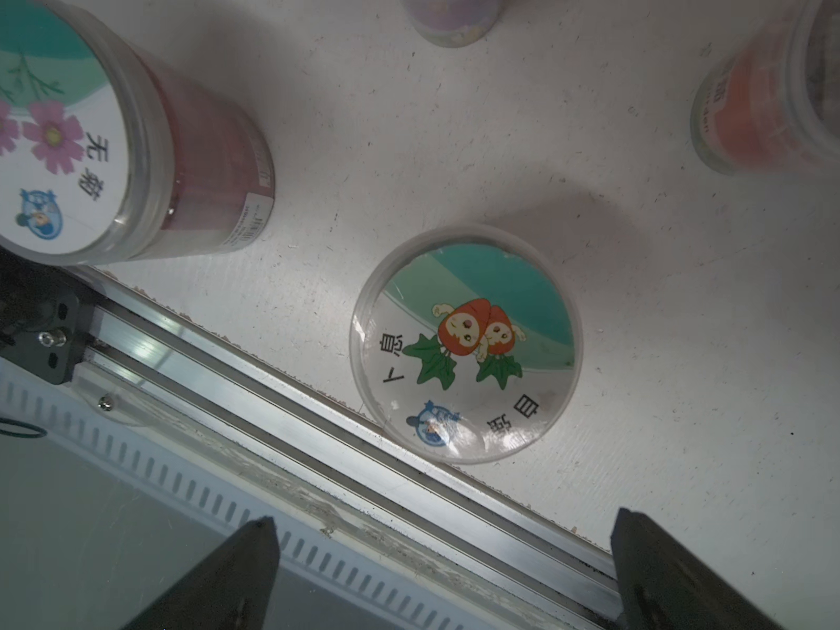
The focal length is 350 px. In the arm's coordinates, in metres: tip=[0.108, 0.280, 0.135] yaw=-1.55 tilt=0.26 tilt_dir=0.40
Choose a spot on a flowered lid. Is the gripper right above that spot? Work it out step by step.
Flowered lid: at (25, 123)
Going straight down, the gripper lands at: (436, 444)
Gap right in the image: about -0.138 m
Gap up in the image: about 0.107 m
Image right, in the arm's axes = (cos(yaw), sin(yaw)) = (cos(-1.55), sin(-1.55)) = (0.021, -1.000)
Image up, in the arm's axes = (-sin(yaw), cos(yaw)) = (1.000, 0.021)
Move = gap right * image right + gap up * image up = -0.138 * (0.021, -1.000) + 0.107 * (1.000, 0.021) = (0.104, 0.140) m
Target = tip + move = (0.108, 0.280) + (0.104, 0.140) = (0.212, 0.420) m
Distance to move = sqrt(0.104^2 + 0.140^2) = 0.174 m
Lined up (within 0.02 m)? 0.174 >= 0.02, so no
